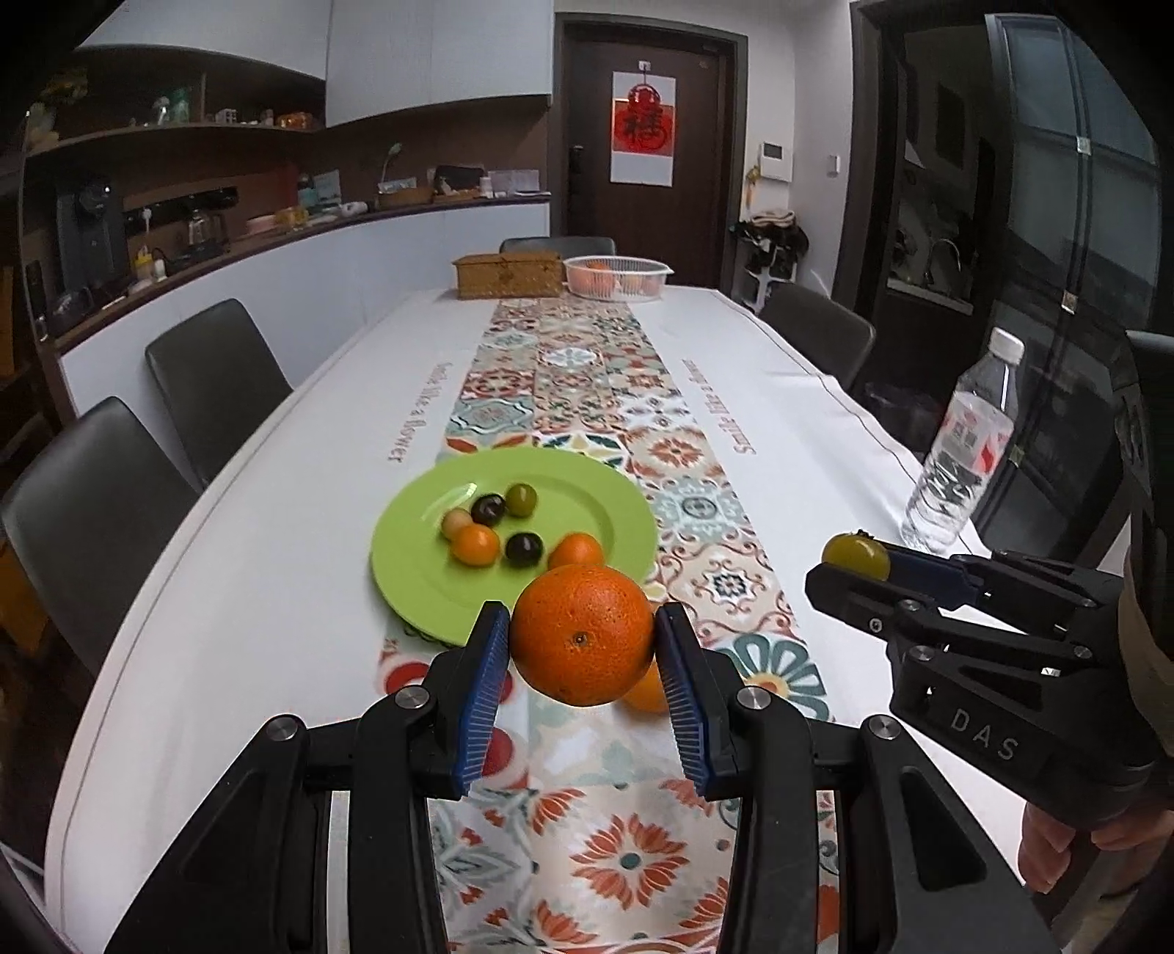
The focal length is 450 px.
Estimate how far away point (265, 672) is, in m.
0.243
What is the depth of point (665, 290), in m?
1.102
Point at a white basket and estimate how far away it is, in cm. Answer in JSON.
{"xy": [593, 276], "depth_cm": 93.3}
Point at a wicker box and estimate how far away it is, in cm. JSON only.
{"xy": [499, 273], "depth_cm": 95.8}
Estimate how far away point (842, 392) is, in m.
0.625
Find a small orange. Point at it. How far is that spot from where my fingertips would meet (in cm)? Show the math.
Where the fingertips would meet: at (581, 616), depth ~ 13.1 cm
Small orange: at (577, 548), depth ~ 29.5 cm
Ahead = object depth - fingertip depth = 29.5 - 13.1 = 16.4 cm
Right of the fingertips ~ -0.3 cm
Down from the fingertips ~ -0.2 cm
Distance = sqrt(ahead**2 + right**2 + down**2) = sqrt(16.4**2 + (-0.3)**2 + (-0.2)**2) = 16.4 cm
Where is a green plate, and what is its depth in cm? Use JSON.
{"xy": [434, 591], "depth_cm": 29.8}
